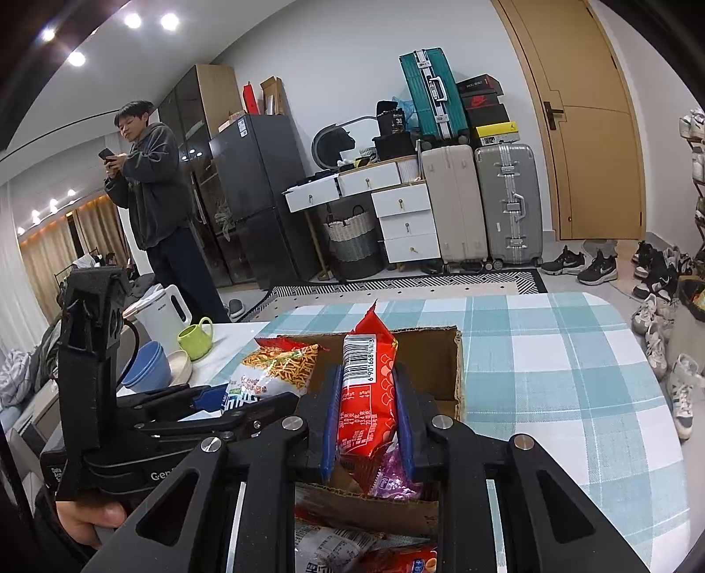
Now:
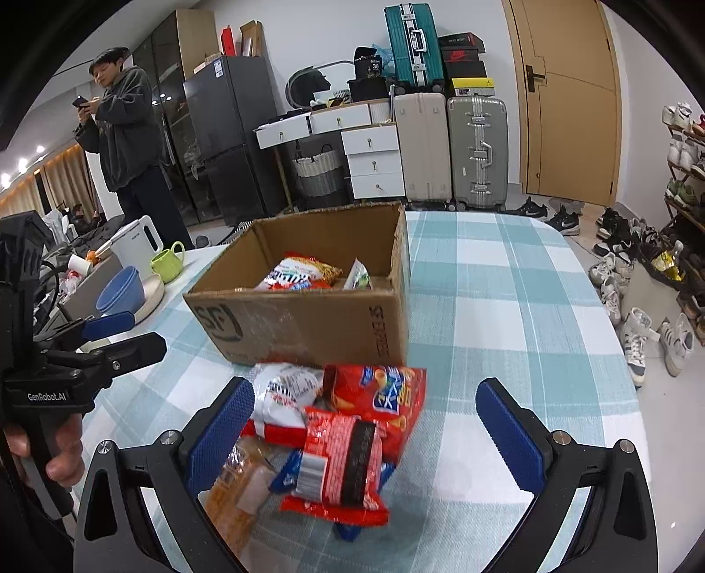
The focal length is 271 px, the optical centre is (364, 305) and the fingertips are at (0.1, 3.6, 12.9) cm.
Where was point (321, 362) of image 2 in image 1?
[368, 526]
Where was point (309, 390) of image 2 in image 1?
[352, 560]
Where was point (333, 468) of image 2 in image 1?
out of view
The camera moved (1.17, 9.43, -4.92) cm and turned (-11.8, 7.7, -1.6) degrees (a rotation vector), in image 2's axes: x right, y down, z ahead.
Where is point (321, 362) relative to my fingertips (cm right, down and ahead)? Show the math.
Same point in image 1: (368, 526)
Lens distortion: too large to triangulate
Depth ~ 26.5 cm
Right of the camera ~ -4.3 cm
Down from the camera ~ 5.8 cm
Offset = (right, down, depth) - fingertips = (-4.3, 5.8, 26.5) - (0.1, 3.6, 12.9) = (-4.4, 2.2, 13.6) cm
Between the fingers? no
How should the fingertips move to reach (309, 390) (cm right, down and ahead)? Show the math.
Same point in image 1: (352, 560)
Lens distortion: too large to triangulate
Depth ~ 22.9 cm
Right of the camera ~ -4.9 cm
Down from the camera ~ 7.6 cm
Offset = (right, down, depth) - fingertips = (-4.9, 7.6, 22.9) - (0.1, 3.6, 12.9) = (-5.0, 4.0, 10.0) cm
Between the fingers? no
